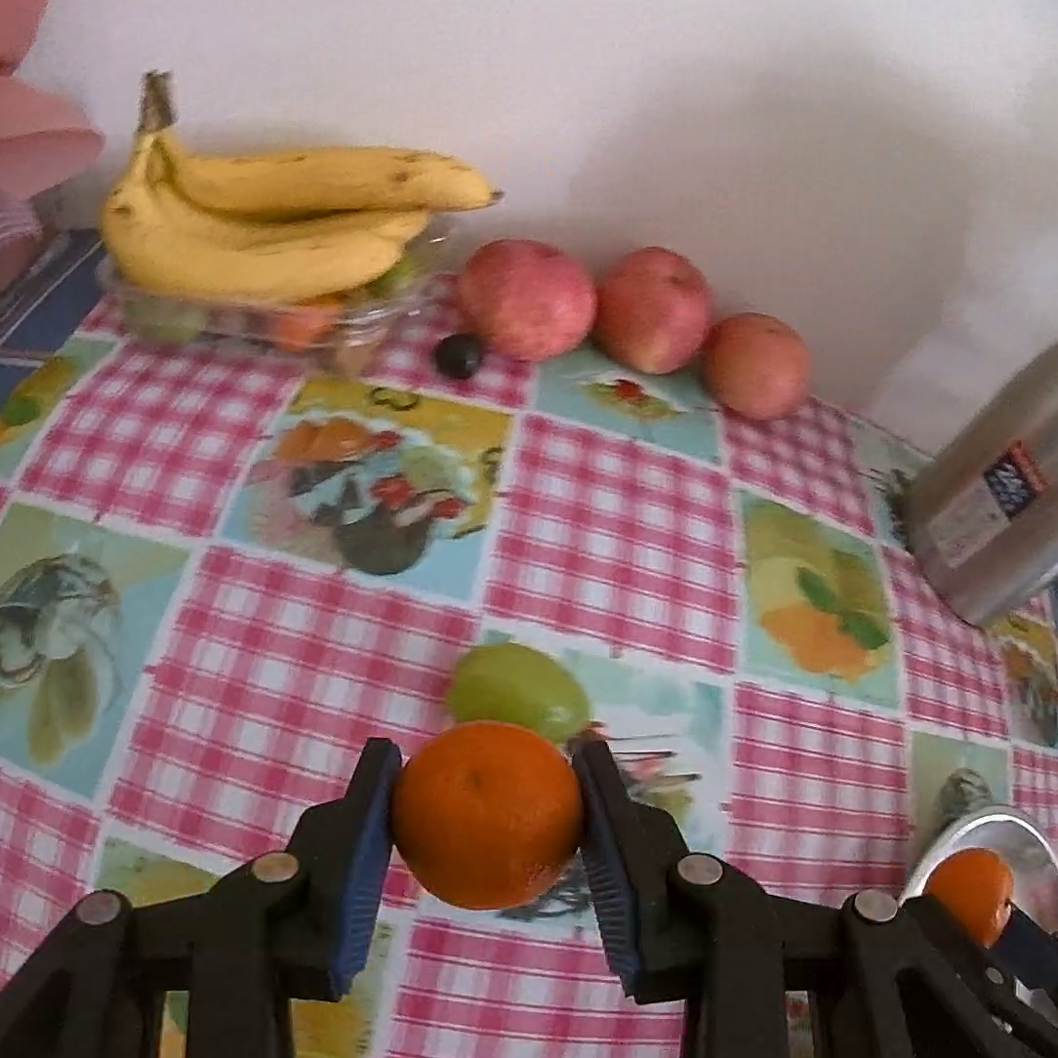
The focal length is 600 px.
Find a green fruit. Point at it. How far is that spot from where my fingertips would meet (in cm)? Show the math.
Where the fingertips would meet: pixel (478, 752), depth ≈ 13.1 cm
Green fruit: pixel (518, 689), depth ≈ 20.4 cm
Forward = object depth - fingertip depth = 20.4 - 13.1 = 7.3 cm
Right of the fingertips ≈ 1.4 cm
Down from the fingertips ≈ -0.3 cm
Total distance = sqrt(forward^2 + right^2 + down^2) = sqrt(7.3^2 + 1.4^2 + (-0.3)^2) = 7.4 cm
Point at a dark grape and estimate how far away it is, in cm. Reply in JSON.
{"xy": [460, 357], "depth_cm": 30.3}
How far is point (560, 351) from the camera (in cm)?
32.2
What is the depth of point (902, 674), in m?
0.279
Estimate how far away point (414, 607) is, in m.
0.247
